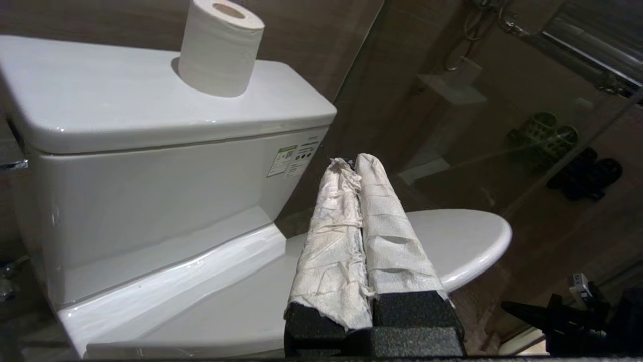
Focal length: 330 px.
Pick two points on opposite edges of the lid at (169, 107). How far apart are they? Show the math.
True size ~ 37.5 cm
Edges: (9, 92), (329, 123)
Size in the image = sqrt((329 - 9)**2 + (123 - 92)**2) = 321 px
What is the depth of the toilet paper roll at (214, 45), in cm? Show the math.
True size ~ 8.5 cm
Edges: (184, 37), (255, 57)
Size in the image = sqrt((255 - 184)**2 + (57 - 37)**2) = 74 px
Distance from the camera = focal length * true size / size in the image = 330 * 8.5 / 74 = 37.9 cm
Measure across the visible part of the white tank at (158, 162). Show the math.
True size ~ 32.3 cm
Edges: (148, 273), (170, 51)
Size in the image = sqrt((170 - 148)**2 + (273 - 51)**2) = 223 px
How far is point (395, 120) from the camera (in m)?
1.270
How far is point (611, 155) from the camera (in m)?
1.292
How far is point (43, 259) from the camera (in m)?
0.374
